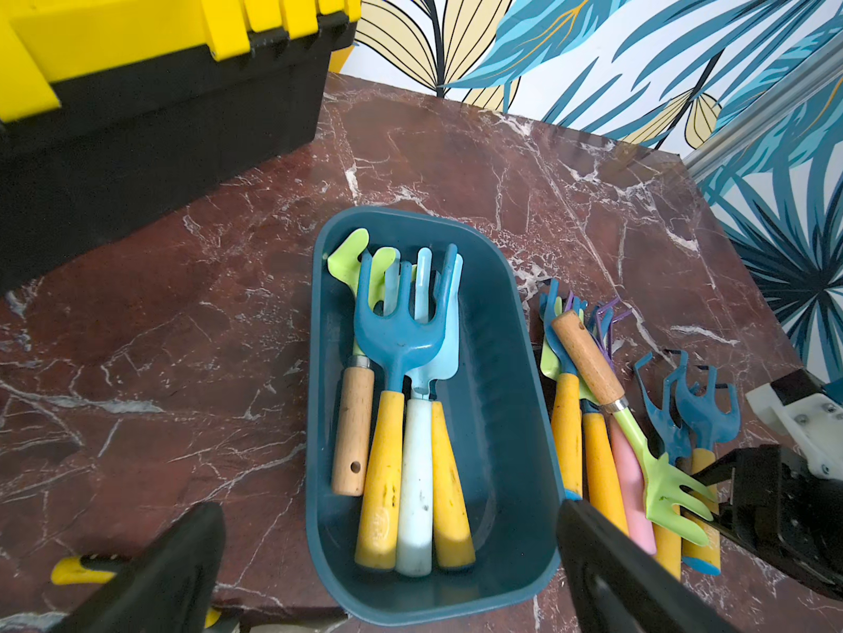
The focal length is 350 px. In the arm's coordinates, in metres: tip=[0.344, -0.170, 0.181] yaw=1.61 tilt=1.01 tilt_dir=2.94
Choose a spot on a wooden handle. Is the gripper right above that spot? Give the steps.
Wooden handle: pixel (356, 385)
Where the gripper would land: (319, 518)
Offset right in the image ~ 0.026 m
Offset up in the image ~ 0.078 m
Image right, in the arm's axes = (cos(yaw), sin(yaw)) = (cos(1.61), sin(1.61)) = (-0.039, 0.999)
Image up, in the arm's axes = (-sin(yaw), cos(yaw)) = (-0.999, -0.039)
Move = offset right * image right + offset up * image up = 0.026 * (-0.039, 0.999) + 0.078 * (-0.999, -0.039) = (-0.079, 0.023) m
Goal = tip + move = (0.344, -0.170) + (-0.079, 0.023) = (0.265, -0.147) m
Distance to move = sqrt((-0.079)**2 + 0.023**2) = 0.082 m
Lined up (within 0.02 m)? 0.082 >= 0.02, so no
